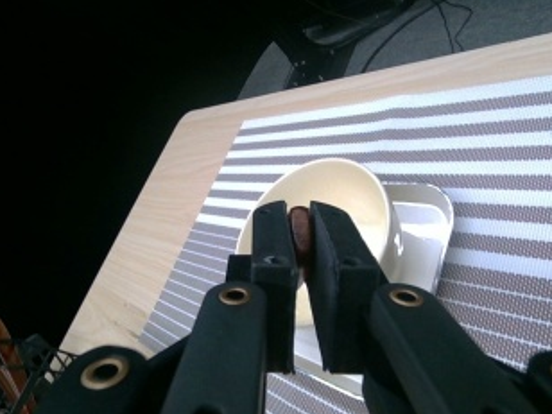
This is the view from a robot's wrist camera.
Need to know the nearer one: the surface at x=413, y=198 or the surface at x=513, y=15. The surface at x=413, y=198.
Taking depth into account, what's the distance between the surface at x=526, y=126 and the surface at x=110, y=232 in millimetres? 1126 mm.
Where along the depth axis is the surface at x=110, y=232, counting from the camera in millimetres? 1165 mm.
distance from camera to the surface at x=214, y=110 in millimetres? 595 mm.
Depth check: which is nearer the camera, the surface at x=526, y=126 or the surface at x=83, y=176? The surface at x=526, y=126.
